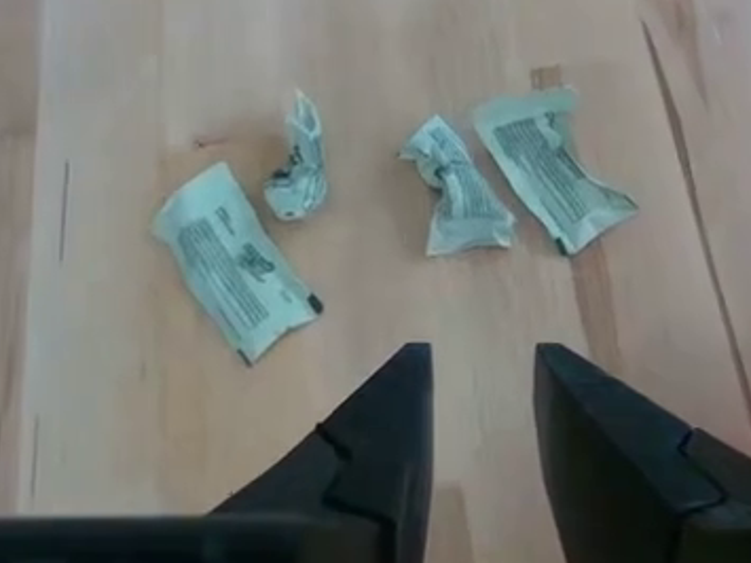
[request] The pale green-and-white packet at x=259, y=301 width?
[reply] 2.9cm
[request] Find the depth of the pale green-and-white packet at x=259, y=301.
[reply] 21.5cm
